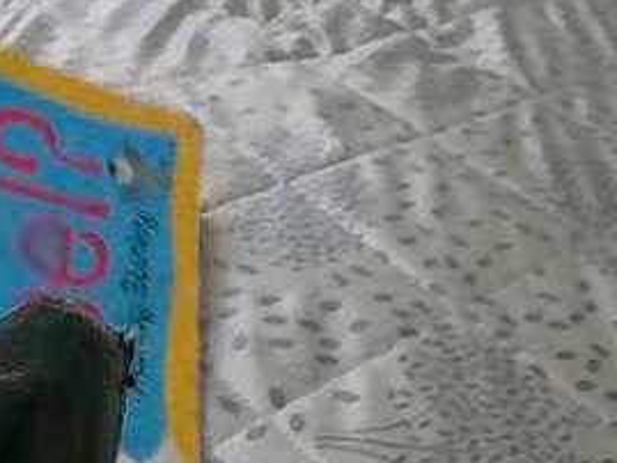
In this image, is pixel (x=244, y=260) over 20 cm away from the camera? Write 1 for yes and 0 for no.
1
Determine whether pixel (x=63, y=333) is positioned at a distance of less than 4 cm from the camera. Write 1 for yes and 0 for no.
0
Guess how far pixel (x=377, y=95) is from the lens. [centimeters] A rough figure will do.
50 cm.
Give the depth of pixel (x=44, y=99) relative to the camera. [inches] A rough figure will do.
13 in.
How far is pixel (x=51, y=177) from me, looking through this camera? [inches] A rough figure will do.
13 in.
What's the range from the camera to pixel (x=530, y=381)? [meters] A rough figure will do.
0.33 m.
